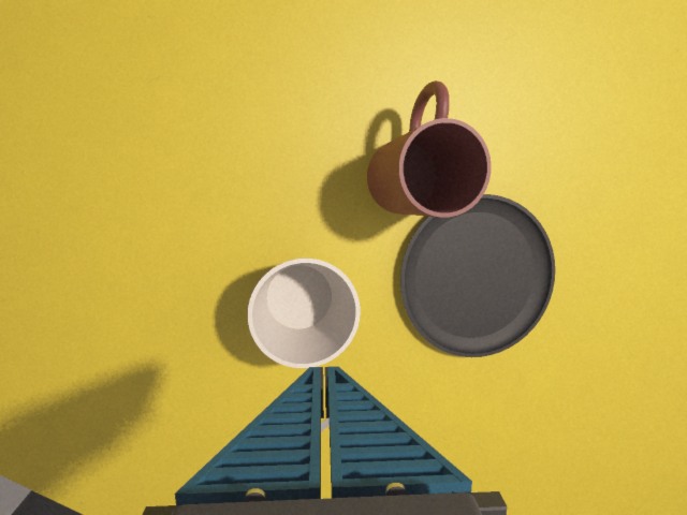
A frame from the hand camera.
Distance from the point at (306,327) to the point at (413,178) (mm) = 174 mm
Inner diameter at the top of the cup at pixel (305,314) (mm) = 82 mm
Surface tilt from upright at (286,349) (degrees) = 9°
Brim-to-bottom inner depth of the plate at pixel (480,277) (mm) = 9 mm
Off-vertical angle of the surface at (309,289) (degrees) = 90°
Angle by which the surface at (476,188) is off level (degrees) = 89°
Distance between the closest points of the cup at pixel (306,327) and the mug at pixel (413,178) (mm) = 70 mm
